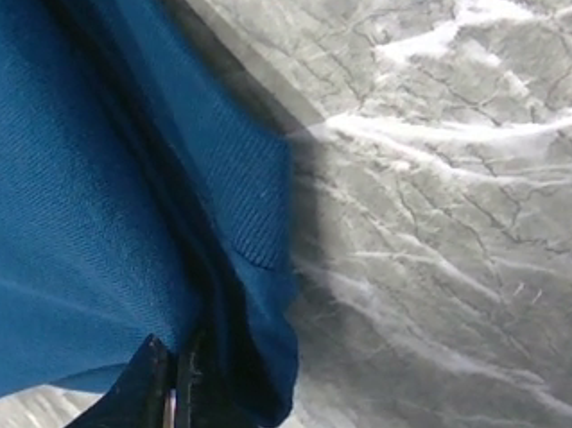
how far away is the point at (239, 378) from the camera in this shot
Answer: 14.0 cm
From where this photo was taken, how far away is the point at (520, 145)?
Answer: 10.6 cm
What's the depth of the point at (171, 18) in this frame?
Answer: 12.9 cm
How far is the point at (232, 126) from where the picture was taken?
Answer: 12.7 cm
The point at (499, 205) is how far from the camera?
Answer: 11.2 cm
For the log: distance between the point at (407, 215) and the point at (232, 126)?
Answer: 3.4 cm
How far does the camera sit from the point at (407, 215)?
Answer: 12.2 cm
